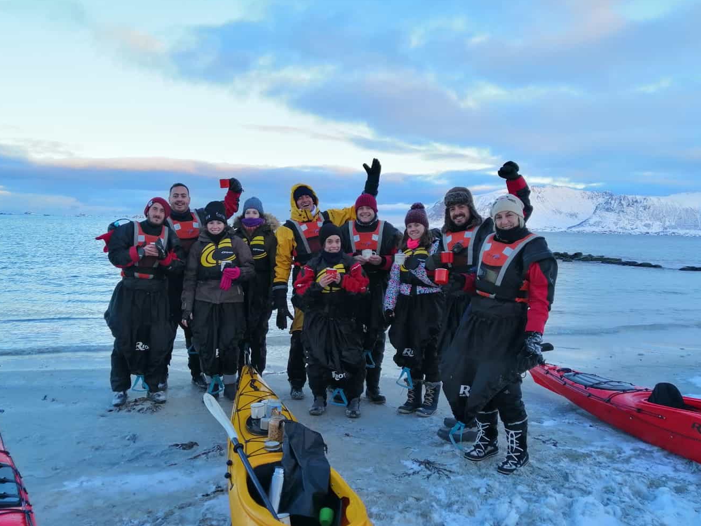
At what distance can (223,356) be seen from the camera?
16.7 feet

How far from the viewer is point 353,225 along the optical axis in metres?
5.23

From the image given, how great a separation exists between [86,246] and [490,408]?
38991mm

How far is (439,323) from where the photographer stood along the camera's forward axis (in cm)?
484

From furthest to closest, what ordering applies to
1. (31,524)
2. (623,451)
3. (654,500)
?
(623,451) → (654,500) → (31,524)

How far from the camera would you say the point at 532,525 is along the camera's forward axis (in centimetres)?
315

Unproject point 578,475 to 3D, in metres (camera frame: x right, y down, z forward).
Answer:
(1.77, 1.66, 3.82)

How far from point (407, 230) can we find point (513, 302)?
1653 mm

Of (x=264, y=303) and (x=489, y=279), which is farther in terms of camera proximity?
(x=264, y=303)

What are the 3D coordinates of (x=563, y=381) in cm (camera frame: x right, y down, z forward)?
(250, 139, 575)

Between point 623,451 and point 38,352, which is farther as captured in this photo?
point 38,352

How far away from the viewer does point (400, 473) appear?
12.5 feet

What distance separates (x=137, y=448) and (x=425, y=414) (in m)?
2.82

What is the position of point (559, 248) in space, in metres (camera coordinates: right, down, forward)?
(27.82, -1.89, 64.87)

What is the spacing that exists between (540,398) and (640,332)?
7054 mm

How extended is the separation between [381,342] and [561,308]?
11.7 m

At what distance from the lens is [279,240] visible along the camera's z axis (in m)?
5.28

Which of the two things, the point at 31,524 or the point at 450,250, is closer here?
the point at 31,524

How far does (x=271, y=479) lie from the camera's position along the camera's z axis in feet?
9.57

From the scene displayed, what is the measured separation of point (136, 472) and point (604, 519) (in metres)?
3.38

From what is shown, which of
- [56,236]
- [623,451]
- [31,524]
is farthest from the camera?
[56,236]

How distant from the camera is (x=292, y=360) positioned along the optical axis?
559cm

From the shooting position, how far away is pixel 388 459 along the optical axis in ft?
13.3
